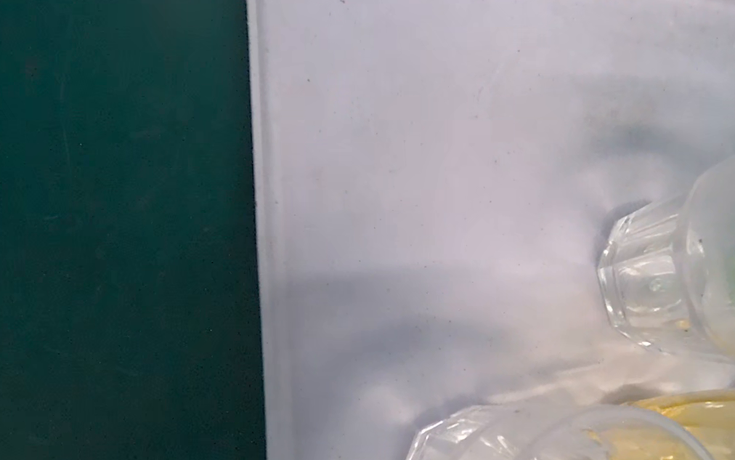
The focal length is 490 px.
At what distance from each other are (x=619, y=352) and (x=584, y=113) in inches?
4.21

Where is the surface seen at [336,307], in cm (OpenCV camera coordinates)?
(-1.1, 2.9, 18.7)

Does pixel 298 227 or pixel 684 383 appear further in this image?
pixel 684 383

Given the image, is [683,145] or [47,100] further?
[683,145]

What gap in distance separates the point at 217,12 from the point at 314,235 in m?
0.085

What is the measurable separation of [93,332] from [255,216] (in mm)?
63

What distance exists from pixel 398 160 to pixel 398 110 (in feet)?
0.066

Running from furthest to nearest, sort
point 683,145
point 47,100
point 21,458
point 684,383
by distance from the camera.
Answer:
1. point 683,145
2. point 684,383
3. point 47,100
4. point 21,458

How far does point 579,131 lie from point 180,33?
0.171 meters

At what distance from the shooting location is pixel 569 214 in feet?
0.709

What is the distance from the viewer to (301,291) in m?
0.186

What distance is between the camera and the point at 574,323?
0.207 metres

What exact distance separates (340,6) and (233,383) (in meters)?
0.143

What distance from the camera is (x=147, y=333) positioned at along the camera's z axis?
0.575 ft

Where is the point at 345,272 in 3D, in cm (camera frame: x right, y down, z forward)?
(-0.7, 1.7, 19.1)

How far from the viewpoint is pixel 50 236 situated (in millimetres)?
176

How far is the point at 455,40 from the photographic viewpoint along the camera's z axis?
0.719 feet

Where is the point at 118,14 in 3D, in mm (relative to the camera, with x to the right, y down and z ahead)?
(-85, -68, 195)

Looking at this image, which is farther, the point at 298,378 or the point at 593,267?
the point at 593,267

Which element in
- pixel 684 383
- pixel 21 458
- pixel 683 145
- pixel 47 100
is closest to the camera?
pixel 21 458

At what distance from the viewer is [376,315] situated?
0.623 feet

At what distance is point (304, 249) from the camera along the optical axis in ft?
0.621

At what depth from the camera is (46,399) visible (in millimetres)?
166
